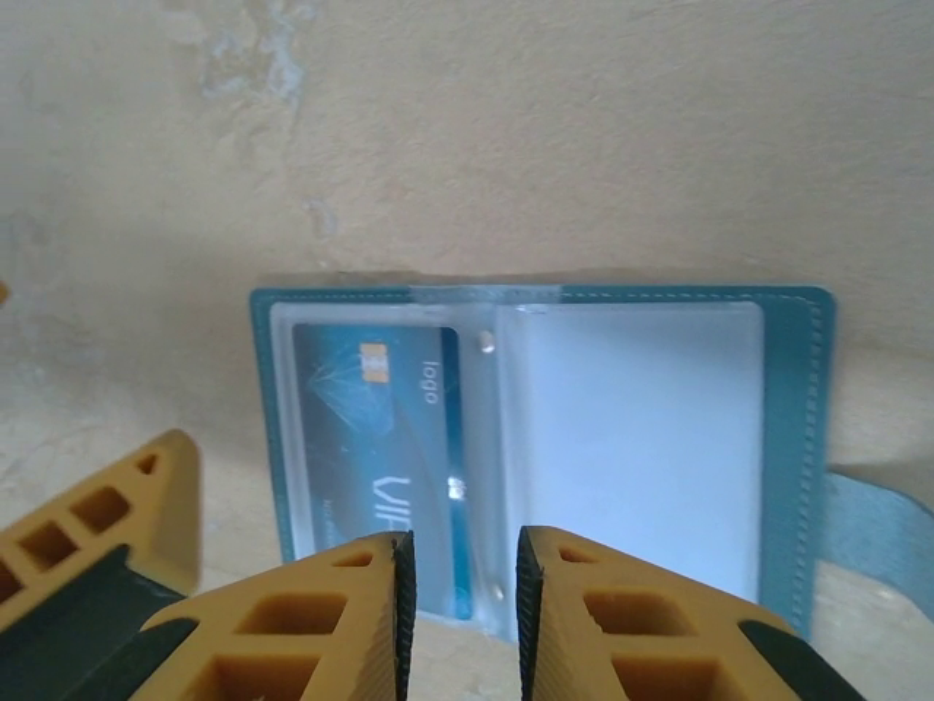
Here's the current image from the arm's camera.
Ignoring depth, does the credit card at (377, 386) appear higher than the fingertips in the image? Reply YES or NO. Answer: YES
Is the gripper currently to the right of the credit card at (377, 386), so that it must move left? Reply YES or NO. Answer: YES
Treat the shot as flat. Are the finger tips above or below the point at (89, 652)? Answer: above
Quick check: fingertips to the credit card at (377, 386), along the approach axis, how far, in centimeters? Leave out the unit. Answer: 7.3
